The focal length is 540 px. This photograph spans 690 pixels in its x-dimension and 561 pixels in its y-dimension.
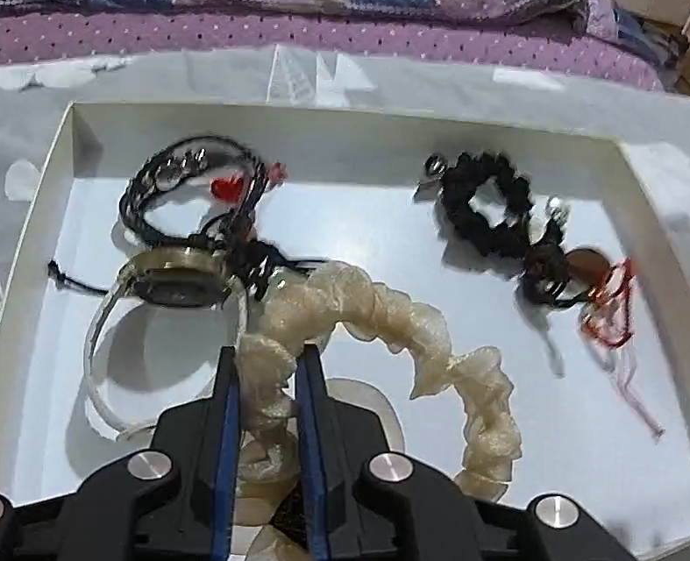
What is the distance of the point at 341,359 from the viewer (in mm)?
233

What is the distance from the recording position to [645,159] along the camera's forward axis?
369mm

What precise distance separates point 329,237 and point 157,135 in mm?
105

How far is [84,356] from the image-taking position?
0.200m

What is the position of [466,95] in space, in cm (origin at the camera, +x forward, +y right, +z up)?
(36.2, 8.9, 12.8)

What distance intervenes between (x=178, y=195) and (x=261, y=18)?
73.1 cm

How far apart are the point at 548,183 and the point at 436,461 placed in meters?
0.190

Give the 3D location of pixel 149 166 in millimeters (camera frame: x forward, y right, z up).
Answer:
(247, -94, 55)

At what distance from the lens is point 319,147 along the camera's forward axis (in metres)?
0.285

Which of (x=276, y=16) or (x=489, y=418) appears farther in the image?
(x=276, y=16)

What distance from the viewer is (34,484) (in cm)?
17.5

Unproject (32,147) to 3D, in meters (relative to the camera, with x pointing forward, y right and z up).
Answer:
(0.261, -0.173, 0.073)

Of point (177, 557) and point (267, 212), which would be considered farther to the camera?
point (267, 212)

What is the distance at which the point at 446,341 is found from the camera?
0.130 metres

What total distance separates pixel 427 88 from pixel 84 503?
1.139ft

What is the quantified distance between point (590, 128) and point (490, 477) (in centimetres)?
33.6

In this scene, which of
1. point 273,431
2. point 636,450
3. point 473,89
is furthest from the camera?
point 473,89

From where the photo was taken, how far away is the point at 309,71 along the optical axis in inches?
13.32

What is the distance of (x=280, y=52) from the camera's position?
1.133 ft

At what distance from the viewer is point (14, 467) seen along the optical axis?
0.175 m

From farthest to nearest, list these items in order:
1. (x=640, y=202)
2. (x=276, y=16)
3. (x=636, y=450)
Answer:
(x=276, y=16) → (x=640, y=202) → (x=636, y=450)

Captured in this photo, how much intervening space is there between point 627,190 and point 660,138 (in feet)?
0.456
